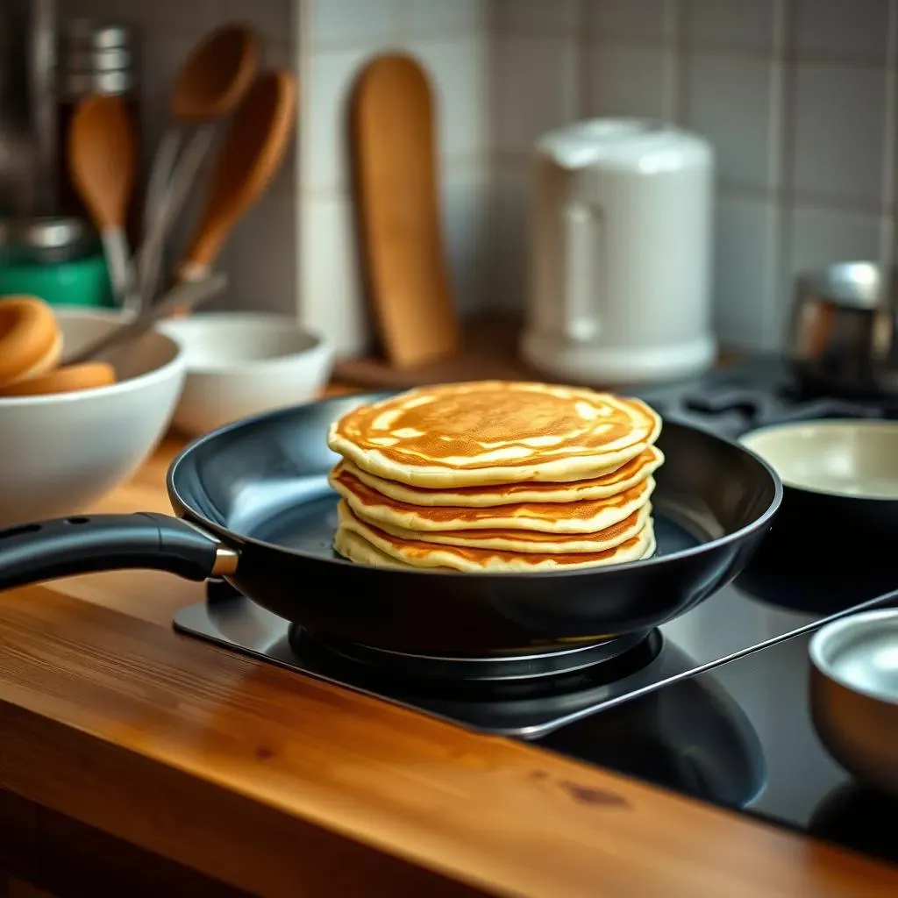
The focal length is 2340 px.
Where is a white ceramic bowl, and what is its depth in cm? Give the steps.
Location: (245, 367)
Edge pixels: (186, 378), (331, 352)
Size in the image = √((331 − 186)² + (378 − 352)²) = 147 px
Real size ≈ 9.4 cm
Distance = focal length × real size / size in the image = 2340 × 9.4 / 147 = 149.6 cm
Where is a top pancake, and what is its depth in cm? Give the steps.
Location: (495, 435)
Edge pixels: (328, 440), (659, 429)
Size in the image = √((659 − 328)² + (440 − 429)²) = 331 px
Real size ≈ 16.3 cm
Distance = focal length × real size / size in the image = 2340 × 16.3 / 331 = 115.2 cm
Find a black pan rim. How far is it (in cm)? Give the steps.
Location: (452, 573)
Edge pixels: (165, 484), (762, 529)
Size in the image = √((762 − 165)² + (529 − 484)²) = 599 px
Real size ≈ 28.3 cm
Distance = focal length × real size / size in the image = 2340 × 28.3 / 599 = 110.6 cm
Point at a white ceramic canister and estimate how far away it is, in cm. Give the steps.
Location: (622, 253)
Edge pixels: (612, 384), (625, 118)
Size in the image = √((625 − 612)² + (384 − 118)²) = 266 px
Real size ≈ 17.7 cm
Distance = focal length × real size / size in the image = 2340 × 17.7 / 266 = 155.7 cm
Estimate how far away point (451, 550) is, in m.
1.110
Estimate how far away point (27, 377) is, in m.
1.288
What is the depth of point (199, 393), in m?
1.459
